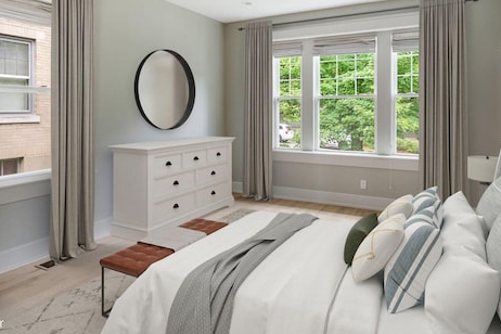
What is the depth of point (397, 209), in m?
2.12
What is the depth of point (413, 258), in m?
1.49
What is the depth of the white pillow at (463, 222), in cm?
171.6
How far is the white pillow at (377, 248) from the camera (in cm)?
160.9
